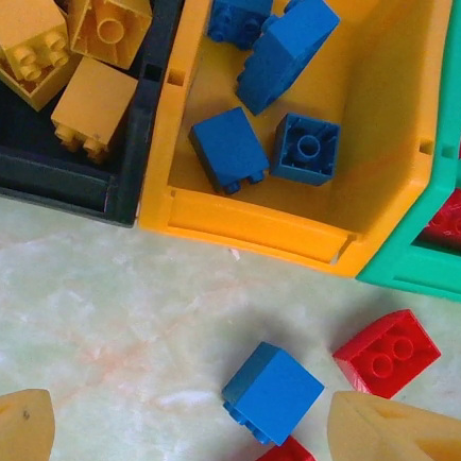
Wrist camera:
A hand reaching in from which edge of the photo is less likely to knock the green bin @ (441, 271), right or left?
Left
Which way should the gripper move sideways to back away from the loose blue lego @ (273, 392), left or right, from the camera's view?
Left
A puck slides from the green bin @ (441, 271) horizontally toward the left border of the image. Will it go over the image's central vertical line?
Yes
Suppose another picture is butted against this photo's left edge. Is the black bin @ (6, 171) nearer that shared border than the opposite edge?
Yes
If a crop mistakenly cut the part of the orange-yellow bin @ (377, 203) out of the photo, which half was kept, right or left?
Left
